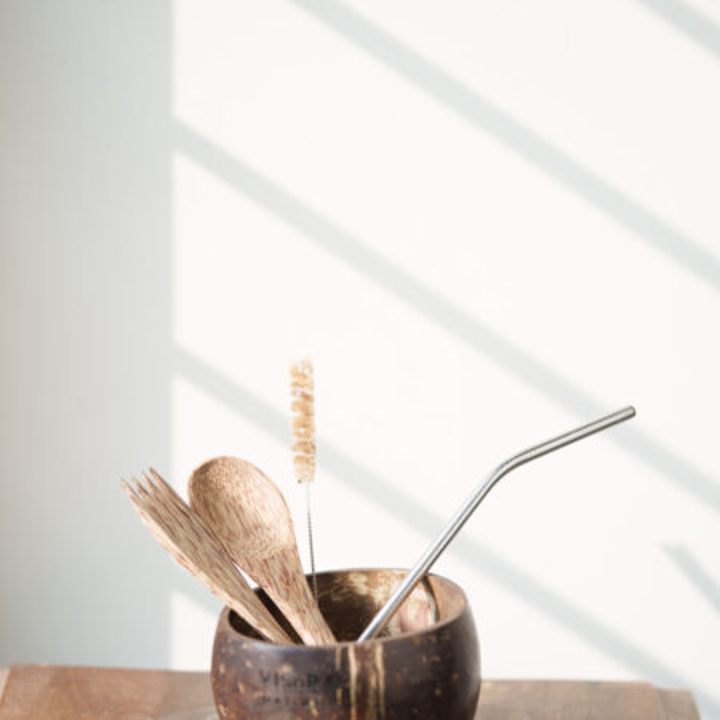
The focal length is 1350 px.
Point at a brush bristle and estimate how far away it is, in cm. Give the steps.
Position in the image: (303, 421)
Edge pixels: (301, 360), (304, 482)
Size in pixels = √((304 − 301)² + (482 − 360)²) = 122 px
Physical size ≈ 5.7 cm
Depth = focal length × physical size ÷ size in pixels = 1350 × 5.7 ÷ 122 = 63.1 cm
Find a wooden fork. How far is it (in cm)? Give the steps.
Position in the image: (199, 551)
Edge pixels: (133, 477), (284, 644)
Size in pixels = √((284 − 133)² + (644 − 477)²) = 225 px
Physical size ≈ 9.8 cm
Depth = focal length × physical size ÷ size in pixels = 1350 × 9.8 ÷ 225 = 58.8 cm
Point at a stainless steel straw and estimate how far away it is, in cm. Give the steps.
Position in the image: (472, 506)
Edge pixels: (357, 640), (632, 407)
Size in pixels = √((632 − 357)² + (640 − 407)²) = 360 px
Physical size ≈ 16.0 cm
Depth = focal length × physical size ÷ size in pixels = 1350 × 16.0 ÷ 360 = 60.0 cm
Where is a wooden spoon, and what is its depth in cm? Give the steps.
Position in the image: (258, 536)
Edge pixels: (210, 461), (325, 644)
Size in pixels = √((325 − 210)² + (644 − 461)²) = 216 px
Physical size ≈ 10.3 cm
Depth = focal length × physical size ÷ size in pixels = 1350 × 10.3 ÷ 216 = 64.4 cm
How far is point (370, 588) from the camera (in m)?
0.653
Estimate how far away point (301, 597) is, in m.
0.621
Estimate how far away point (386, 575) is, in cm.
65.0
